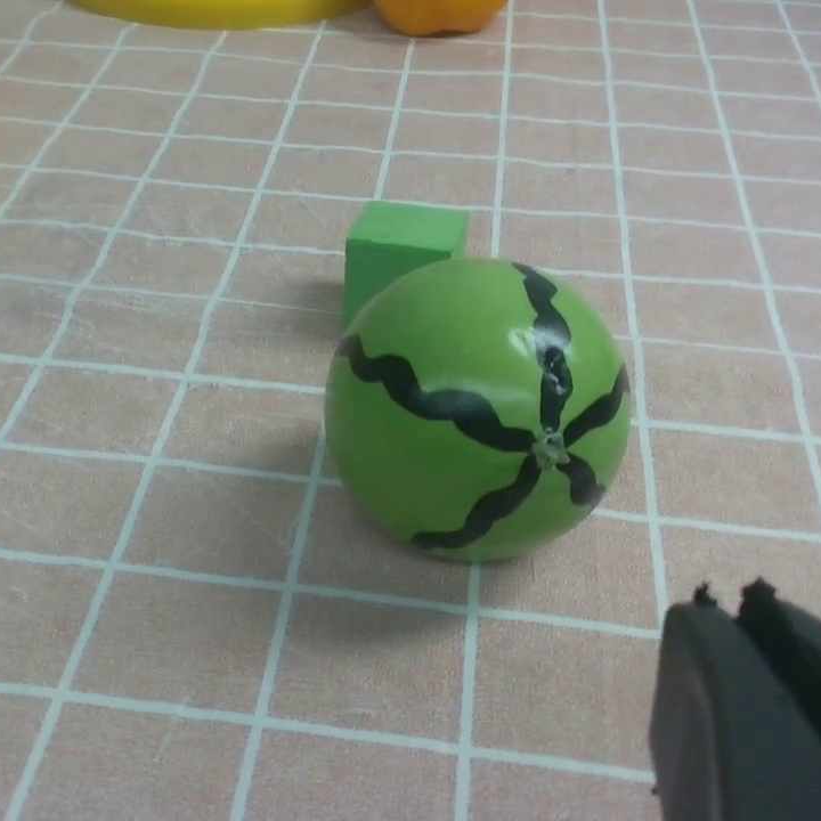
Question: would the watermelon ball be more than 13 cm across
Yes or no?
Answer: no

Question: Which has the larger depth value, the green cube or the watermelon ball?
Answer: the green cube

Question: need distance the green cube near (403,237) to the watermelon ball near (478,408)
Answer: 11.0 cm

